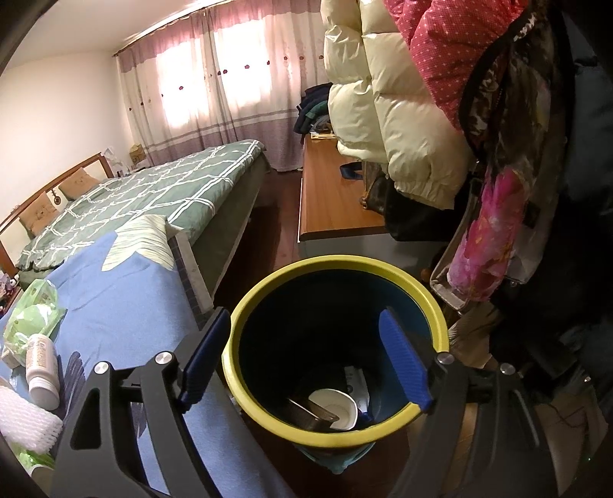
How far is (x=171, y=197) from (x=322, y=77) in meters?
2.416

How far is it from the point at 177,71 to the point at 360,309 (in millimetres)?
3420

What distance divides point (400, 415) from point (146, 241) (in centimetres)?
39.0

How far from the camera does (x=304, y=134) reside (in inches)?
83.28

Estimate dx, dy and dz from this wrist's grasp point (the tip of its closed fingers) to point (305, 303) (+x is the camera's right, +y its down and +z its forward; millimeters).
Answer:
(0, 38, 201)

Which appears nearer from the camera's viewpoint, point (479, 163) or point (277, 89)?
point (479, 163)

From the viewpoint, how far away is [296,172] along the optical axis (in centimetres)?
283.8

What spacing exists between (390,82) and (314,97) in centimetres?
236.0

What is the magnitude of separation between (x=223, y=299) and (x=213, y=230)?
496 mm

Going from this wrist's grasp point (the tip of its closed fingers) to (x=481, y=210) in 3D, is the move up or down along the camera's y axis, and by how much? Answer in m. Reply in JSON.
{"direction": "up", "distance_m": 0.077}

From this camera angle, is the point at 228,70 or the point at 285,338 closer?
the point at 285,338

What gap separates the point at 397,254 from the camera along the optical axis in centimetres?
63.1

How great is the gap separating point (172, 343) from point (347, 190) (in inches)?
28.98

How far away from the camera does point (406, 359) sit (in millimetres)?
77

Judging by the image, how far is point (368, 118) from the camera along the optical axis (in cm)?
26.9

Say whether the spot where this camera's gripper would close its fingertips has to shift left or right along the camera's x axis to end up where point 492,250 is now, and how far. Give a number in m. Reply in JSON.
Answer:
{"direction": "right", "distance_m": 0.184}

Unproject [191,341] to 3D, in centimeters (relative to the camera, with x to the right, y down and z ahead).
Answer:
(-4.4, 3.6, 8.1)

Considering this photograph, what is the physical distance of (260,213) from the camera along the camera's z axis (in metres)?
2.227

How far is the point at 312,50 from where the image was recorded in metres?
2.054

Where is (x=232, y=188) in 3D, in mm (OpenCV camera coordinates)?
(-399, -344, 1238)

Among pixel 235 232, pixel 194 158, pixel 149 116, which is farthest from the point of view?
pixel 149 116

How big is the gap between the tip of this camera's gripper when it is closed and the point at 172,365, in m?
0.079

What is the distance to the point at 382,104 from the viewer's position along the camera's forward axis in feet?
0.732

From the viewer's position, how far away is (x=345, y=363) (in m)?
0.395

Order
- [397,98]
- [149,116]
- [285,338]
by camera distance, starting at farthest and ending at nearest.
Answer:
[149,116] → [285,338] → [397,98]

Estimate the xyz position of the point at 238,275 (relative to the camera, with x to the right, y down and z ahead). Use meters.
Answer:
(-0.436, 0.167, 1.527)

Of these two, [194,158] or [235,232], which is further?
[194,158]
